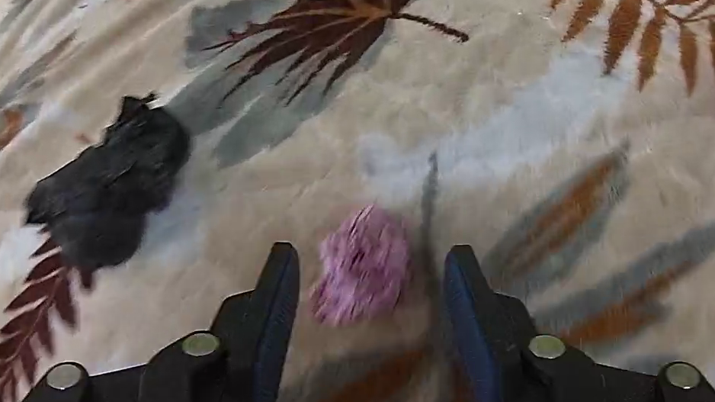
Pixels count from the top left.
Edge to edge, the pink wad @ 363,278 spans 2.9 cm.
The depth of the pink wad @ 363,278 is 13.3 cm.
